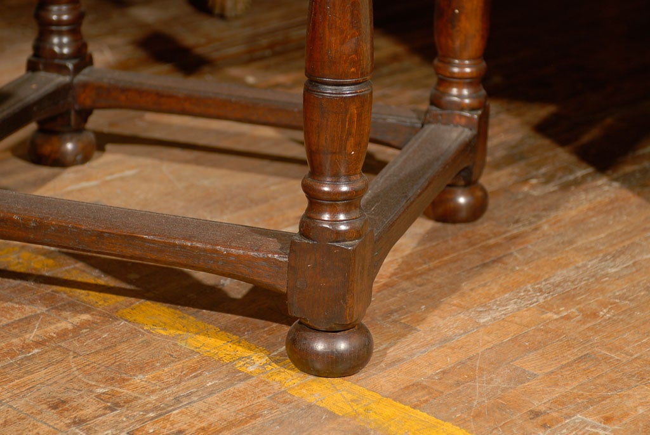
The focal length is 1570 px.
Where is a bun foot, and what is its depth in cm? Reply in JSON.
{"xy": [329, 350], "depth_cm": 111.9}
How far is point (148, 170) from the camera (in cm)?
154.3
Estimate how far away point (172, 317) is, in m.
1.211
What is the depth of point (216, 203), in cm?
145.0
